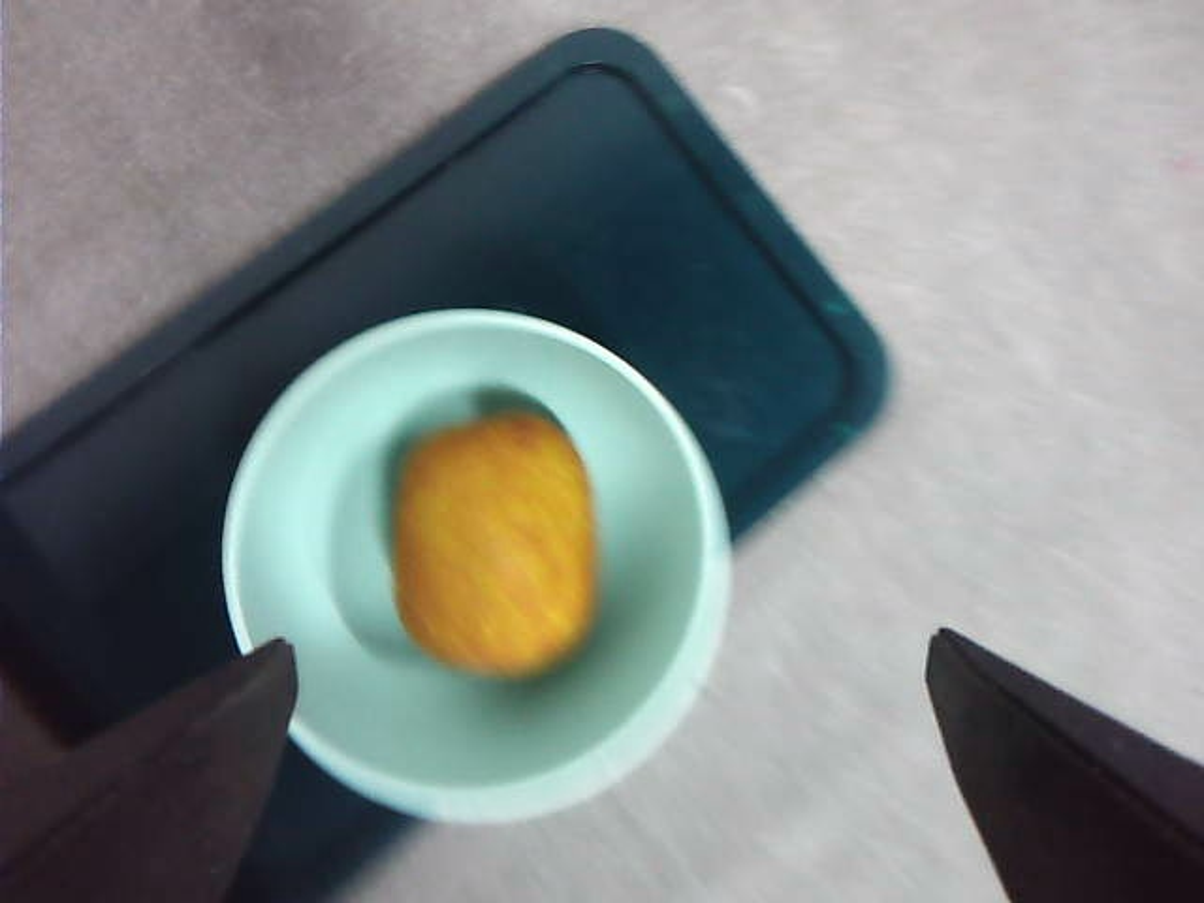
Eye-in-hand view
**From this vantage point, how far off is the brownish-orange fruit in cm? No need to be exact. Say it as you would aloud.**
twenty-three centimetres

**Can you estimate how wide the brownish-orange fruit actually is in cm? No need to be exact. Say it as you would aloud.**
five centimetres

